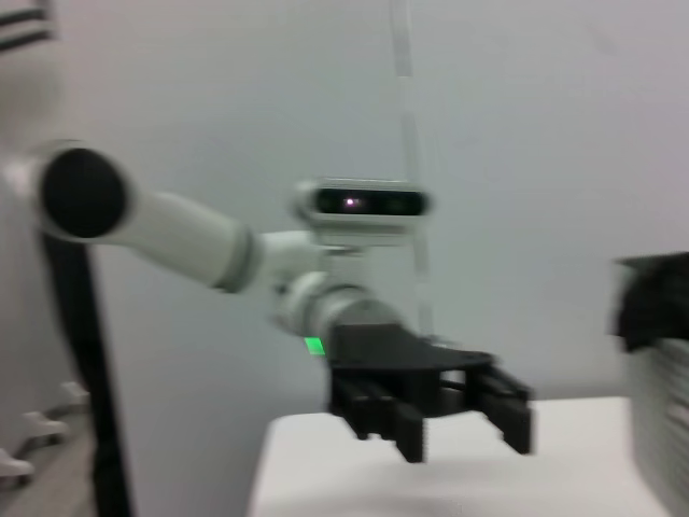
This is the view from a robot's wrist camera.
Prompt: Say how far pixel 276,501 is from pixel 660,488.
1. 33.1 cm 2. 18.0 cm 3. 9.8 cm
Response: 1

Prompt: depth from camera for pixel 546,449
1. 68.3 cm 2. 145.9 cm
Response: 1

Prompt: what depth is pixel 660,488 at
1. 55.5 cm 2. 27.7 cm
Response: 1

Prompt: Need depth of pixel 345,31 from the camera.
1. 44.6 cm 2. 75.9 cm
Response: 2

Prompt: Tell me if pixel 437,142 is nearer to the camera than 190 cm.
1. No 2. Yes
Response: 2

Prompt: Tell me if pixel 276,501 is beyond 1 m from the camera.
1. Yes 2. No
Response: 2

